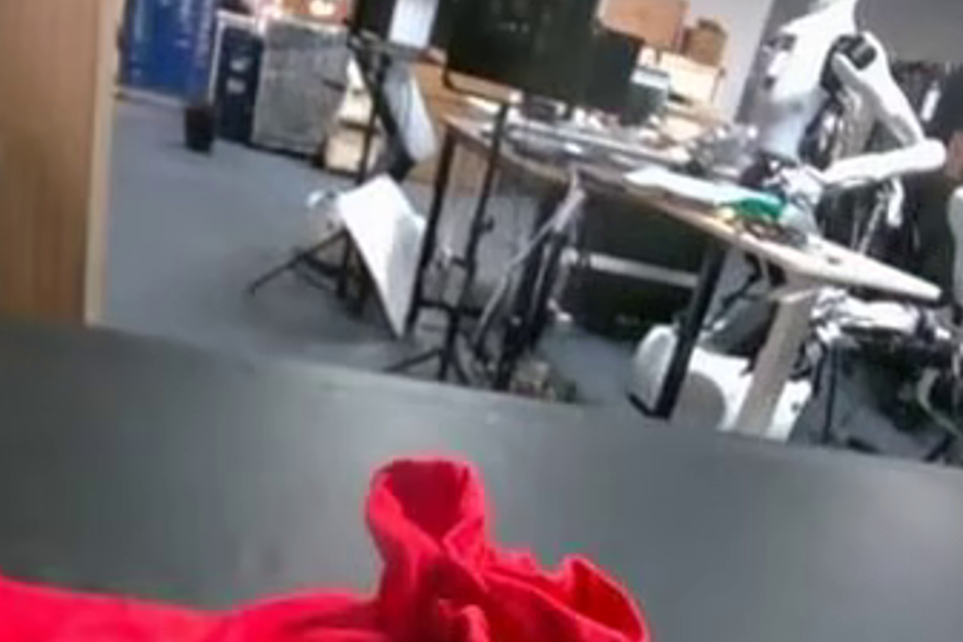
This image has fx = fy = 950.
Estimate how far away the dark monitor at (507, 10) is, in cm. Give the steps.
Actual size ≈ 31.1 cm
Edge pixels: (462, 1), (591, 28)
Size in pixels = √((591 − 462)² + (28 − 1)²) = 132 px
Depth = focal length × actual size / size in pixels = 950 × 31.1 / 132 = 223.8 cm
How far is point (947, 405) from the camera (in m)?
2.07
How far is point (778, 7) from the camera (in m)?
6.74
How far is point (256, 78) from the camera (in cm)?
621.3
